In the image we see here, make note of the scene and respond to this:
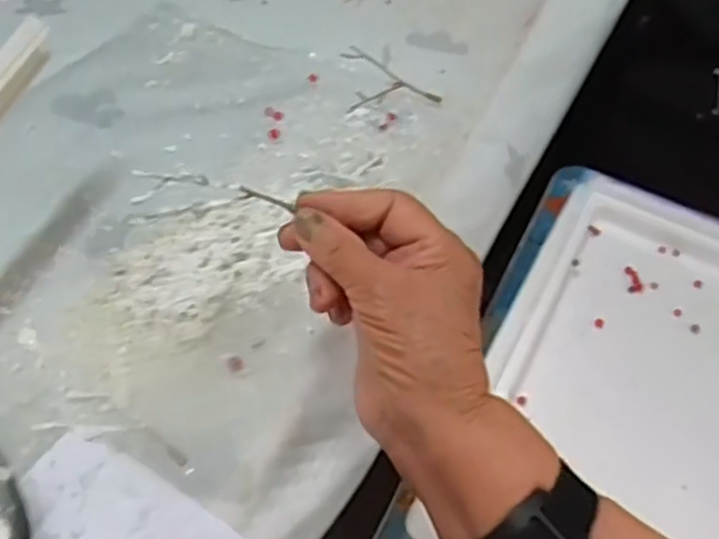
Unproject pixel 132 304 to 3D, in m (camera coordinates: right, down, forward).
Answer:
(-0.128, 0.020, 0.420)

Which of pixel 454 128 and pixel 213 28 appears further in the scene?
pixel 213 28

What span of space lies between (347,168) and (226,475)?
0.801ft

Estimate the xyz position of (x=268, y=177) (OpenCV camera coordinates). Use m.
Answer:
(-0.062, -0.063, 0.509)

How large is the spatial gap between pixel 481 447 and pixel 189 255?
0.229 m

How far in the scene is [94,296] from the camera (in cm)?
42.3

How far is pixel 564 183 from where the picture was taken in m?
0.853

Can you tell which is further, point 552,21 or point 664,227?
point 664,227

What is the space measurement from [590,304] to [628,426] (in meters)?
0.127

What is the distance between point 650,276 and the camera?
2.415ft

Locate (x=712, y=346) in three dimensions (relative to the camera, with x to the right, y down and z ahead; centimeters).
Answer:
(32.4, 7.1, 69.1)

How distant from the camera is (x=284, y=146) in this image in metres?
0.536

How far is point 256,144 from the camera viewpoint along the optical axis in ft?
1.752

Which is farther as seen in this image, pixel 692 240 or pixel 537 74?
pixel 692 240

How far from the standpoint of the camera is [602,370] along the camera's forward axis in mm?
659

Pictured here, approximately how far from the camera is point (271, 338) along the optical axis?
413mm

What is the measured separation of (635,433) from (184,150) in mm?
425

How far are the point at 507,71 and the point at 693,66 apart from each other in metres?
0.333

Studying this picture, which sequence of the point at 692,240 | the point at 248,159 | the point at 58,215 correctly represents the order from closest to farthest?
the point at 58,215, the point at 248,159, the point at 692,240

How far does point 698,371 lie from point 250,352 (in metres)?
0.454

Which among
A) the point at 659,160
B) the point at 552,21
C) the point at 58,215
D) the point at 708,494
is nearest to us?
the point at 58,215

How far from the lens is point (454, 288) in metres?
0.322

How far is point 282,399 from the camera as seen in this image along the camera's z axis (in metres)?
0.389
